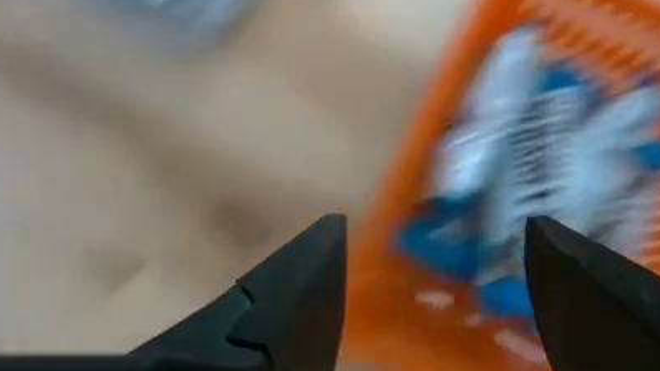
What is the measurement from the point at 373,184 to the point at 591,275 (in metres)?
0.15

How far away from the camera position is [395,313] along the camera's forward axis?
0.664 feet

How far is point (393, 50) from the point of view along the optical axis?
235 mm

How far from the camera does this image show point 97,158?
22.7 centimetres

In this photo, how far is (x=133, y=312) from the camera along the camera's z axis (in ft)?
0.69

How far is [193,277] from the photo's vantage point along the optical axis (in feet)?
0.70

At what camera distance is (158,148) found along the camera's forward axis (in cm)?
22.7

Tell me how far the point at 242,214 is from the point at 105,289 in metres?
0.06

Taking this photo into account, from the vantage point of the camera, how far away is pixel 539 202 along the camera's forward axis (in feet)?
0.57

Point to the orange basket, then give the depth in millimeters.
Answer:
(599, 174), 186 millimeters

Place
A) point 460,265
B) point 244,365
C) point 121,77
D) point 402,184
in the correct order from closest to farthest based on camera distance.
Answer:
point 244,365 < point 402,184 < point 460,265 < point 121,77

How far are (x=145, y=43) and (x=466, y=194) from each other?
15.1 centimetres

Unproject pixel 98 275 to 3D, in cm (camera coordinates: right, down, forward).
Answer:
(-8.5, 3.3, 21.5)

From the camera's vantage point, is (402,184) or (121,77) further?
(121,77)

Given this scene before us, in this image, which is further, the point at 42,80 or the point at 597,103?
the point at 42,80

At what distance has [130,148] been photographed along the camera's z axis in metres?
0.23

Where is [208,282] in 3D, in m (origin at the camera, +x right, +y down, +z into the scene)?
(-0.045, 0.036, 0.213)
